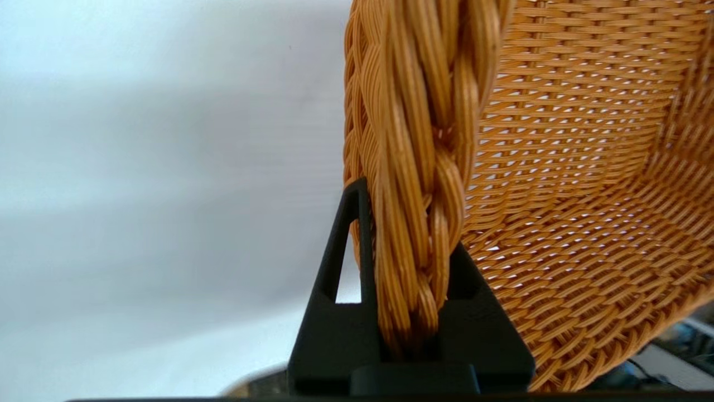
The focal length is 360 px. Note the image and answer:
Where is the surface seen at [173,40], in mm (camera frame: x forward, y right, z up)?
(170, -90, 79)

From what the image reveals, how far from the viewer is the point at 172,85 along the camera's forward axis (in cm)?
17.7

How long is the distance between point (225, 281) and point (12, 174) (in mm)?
115

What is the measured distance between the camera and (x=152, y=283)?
0.203 meters

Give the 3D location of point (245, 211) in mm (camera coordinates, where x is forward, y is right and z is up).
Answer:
(218, -71, -4)

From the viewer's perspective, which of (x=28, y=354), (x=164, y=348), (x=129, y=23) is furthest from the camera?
(x=164, y=348)

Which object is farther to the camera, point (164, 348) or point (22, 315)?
point (164, 348)

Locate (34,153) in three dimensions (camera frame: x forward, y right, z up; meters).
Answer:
(0.158, -0.146, 0.023)

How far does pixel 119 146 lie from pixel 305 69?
10.5 centimetres

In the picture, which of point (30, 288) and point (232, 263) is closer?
point (30, 288)

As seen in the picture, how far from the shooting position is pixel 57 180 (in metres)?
0.165

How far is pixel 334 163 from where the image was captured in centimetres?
23.8

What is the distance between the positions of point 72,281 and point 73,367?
53 millimetres

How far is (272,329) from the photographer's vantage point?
25.8cm

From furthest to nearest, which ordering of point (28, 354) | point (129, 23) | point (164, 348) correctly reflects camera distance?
point (164, 348)
point (28, 354)
point (129, 23)

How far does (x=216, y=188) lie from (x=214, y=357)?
0.118 m

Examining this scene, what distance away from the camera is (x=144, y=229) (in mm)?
192

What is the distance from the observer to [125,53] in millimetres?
163

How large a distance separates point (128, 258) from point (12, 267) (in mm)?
46

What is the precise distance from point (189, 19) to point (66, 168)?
0.091 meters

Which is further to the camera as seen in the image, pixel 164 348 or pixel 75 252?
pixel 164 348

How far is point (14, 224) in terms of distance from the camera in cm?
16.3

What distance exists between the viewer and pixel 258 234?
228 millimetres
